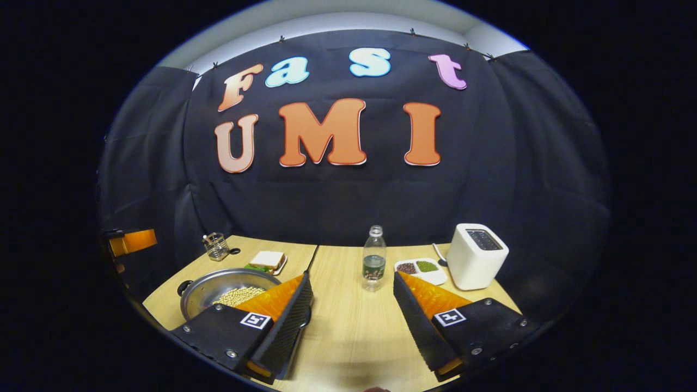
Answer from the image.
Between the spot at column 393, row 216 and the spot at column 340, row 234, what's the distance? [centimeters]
26.2

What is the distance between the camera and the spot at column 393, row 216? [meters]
0.747

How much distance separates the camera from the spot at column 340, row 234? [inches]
31.1

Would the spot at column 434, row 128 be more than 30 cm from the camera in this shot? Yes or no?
yes

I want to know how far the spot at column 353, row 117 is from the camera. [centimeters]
62.0

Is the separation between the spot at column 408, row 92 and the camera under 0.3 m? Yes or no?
no

